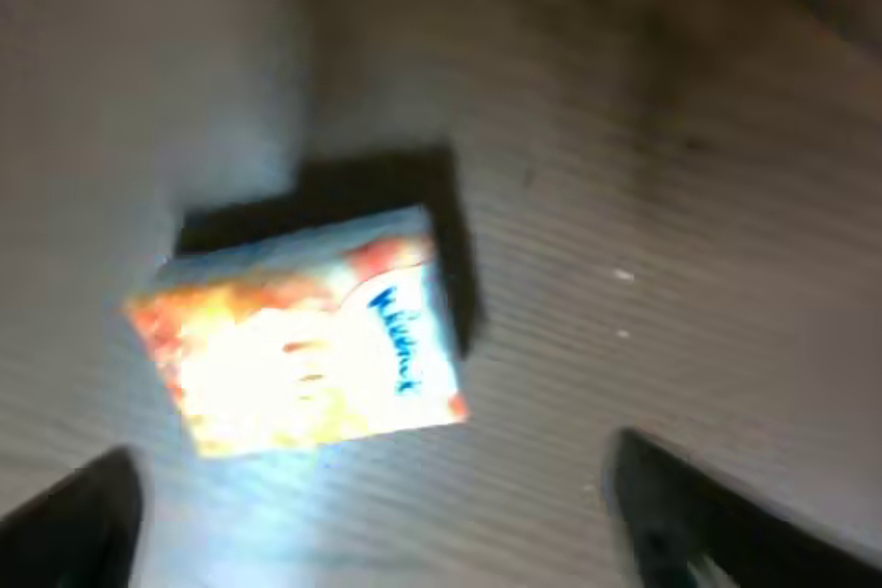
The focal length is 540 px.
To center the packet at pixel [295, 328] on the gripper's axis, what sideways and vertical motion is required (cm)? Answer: left: 1.6 cm, up: 0.9 cm
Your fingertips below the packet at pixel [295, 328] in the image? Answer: yes
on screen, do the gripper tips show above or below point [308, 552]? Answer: above
